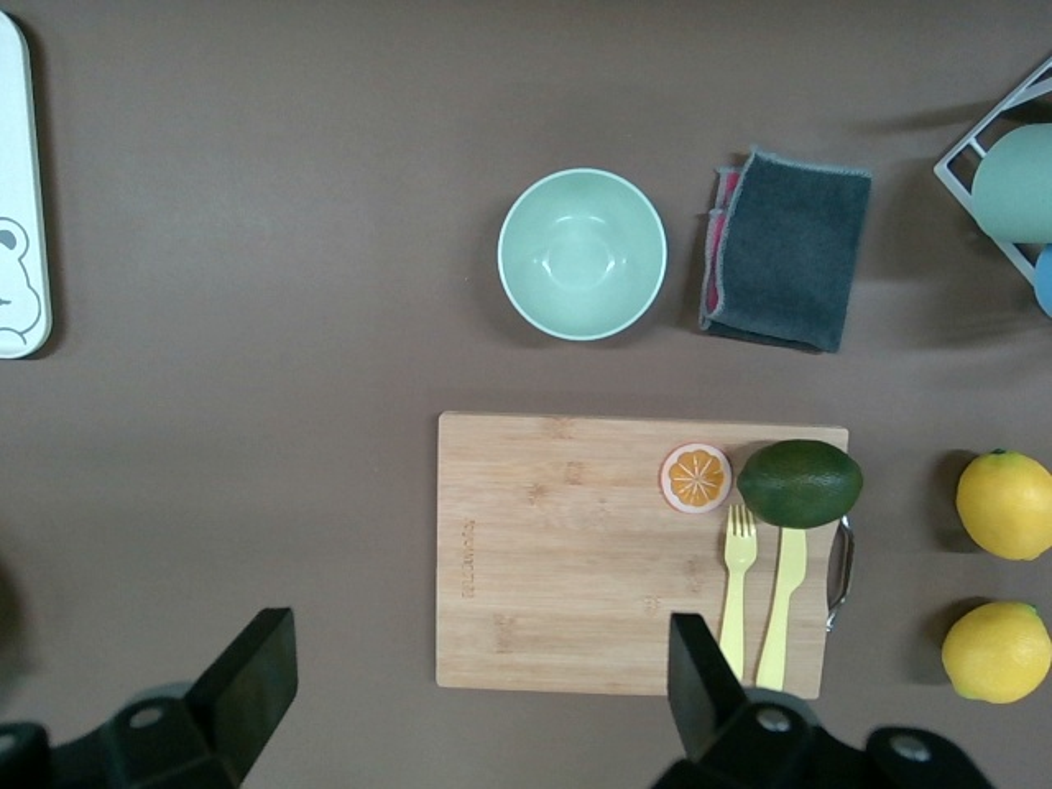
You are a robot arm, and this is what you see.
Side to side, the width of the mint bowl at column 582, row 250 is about 120 mm.
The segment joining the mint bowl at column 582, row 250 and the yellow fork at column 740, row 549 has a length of 271 mm.
